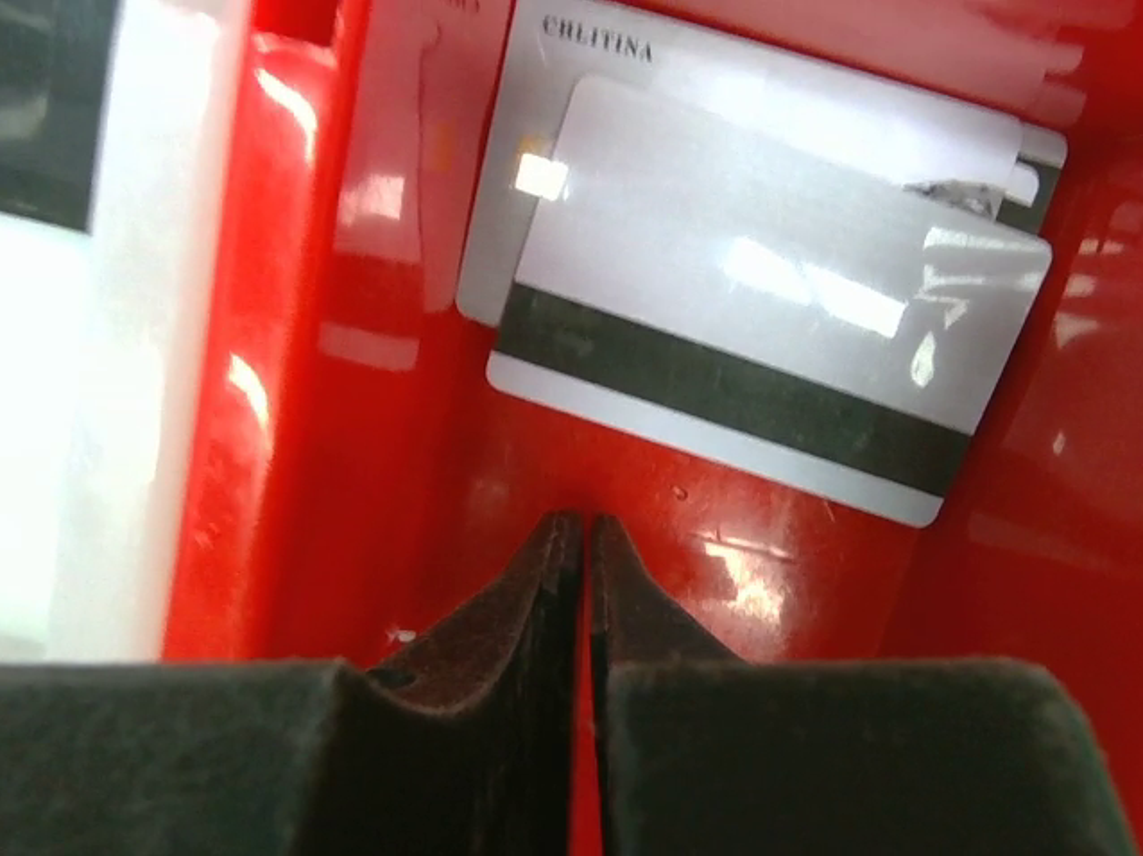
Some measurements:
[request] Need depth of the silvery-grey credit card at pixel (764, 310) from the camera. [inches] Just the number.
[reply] 5.1
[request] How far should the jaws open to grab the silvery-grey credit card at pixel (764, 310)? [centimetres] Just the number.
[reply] 5.3
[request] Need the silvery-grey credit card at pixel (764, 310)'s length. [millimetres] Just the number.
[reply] 84
